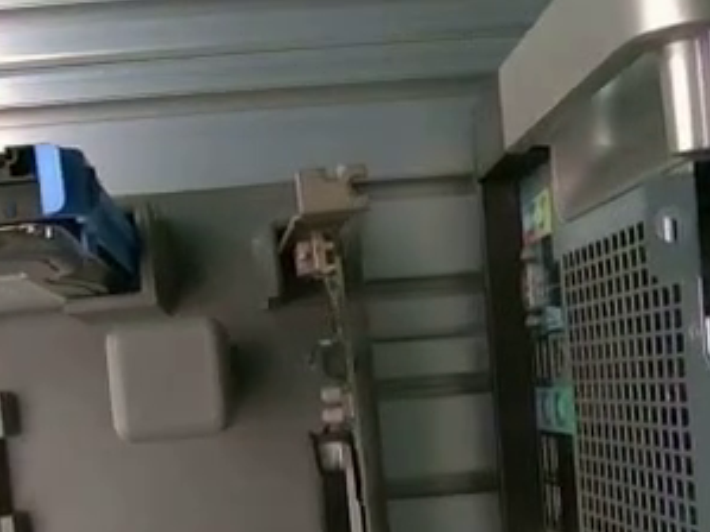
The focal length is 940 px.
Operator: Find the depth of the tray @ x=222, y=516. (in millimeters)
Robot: Around 351 mm
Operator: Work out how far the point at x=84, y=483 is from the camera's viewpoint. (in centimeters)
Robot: Around 34.7 cm
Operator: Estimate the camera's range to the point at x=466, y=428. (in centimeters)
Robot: Around 37.5 cm
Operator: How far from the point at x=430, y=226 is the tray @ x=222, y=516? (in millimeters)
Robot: Around 142 mm
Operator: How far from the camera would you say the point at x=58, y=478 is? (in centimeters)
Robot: Around 34.7 cm
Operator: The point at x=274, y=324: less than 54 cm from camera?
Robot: Yes
